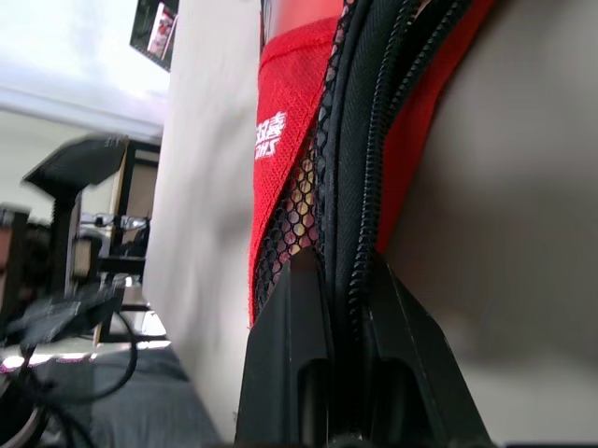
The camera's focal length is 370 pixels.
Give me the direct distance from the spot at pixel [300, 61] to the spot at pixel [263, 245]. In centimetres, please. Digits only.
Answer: 6.7
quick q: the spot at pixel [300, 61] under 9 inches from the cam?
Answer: Yes.
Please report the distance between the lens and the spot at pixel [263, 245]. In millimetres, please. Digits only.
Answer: 117
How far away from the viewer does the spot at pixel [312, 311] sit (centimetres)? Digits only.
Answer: 6.4
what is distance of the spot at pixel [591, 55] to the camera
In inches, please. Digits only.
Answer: 3.2
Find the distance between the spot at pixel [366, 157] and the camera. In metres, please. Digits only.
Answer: 0.072
